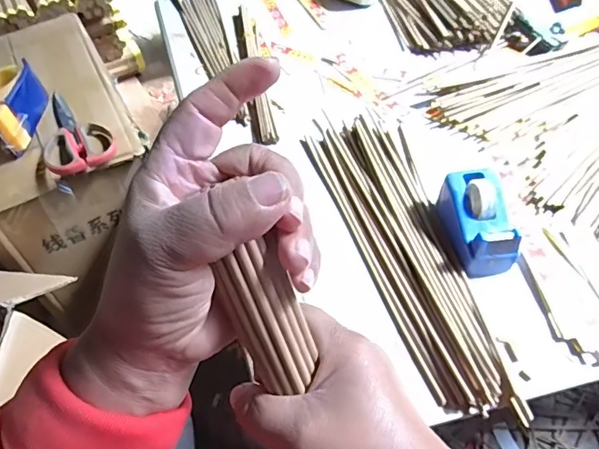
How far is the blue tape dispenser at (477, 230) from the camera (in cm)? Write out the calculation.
Opposite edges: (458, 171), (497, 275)
Real span: about 11.0 cm
Span in pixels = sqrt((497 - 458)^2 + (275 - 171)^2) = 111 px
Focal length: about 490 px
Distance = focal length * real span / span in pixels = 490 * 11.0 / 111 = 48.6 cm
